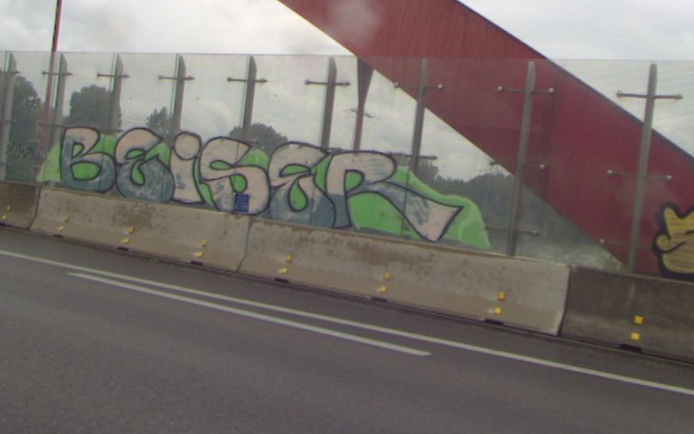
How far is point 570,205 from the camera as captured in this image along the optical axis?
533 inches

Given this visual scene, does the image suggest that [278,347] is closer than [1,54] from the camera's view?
Yes

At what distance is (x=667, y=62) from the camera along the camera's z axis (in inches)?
485

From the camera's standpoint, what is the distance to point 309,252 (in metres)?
14.2

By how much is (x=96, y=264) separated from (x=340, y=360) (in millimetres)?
7189

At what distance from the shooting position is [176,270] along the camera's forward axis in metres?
14.8

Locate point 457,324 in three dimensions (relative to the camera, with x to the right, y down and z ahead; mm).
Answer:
(1674, 1557, 12225)

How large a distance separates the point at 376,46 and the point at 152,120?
5.42m

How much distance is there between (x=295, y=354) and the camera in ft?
26.7

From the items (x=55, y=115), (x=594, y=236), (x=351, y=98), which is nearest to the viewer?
(x=594, y=236)

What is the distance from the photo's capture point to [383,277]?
13.4m

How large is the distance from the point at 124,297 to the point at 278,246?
14.3 ft

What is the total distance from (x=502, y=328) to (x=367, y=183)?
404cm

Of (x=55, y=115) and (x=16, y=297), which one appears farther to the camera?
(x=55, y=115)

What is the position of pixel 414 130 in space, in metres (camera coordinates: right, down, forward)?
(1.22, -1.50, 14.47)

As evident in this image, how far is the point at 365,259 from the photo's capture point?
1361cm

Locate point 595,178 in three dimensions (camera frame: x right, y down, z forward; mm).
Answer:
(4119, -615, 13319)

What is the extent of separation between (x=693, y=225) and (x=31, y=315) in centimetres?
919

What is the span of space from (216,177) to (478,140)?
560 centimetres

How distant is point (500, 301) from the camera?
12.3 metres

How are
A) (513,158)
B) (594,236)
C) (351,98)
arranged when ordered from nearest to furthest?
(594,236) < (513,158) < (351,98)

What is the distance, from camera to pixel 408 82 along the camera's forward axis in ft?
49.8

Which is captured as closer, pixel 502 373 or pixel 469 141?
pixel 502 373
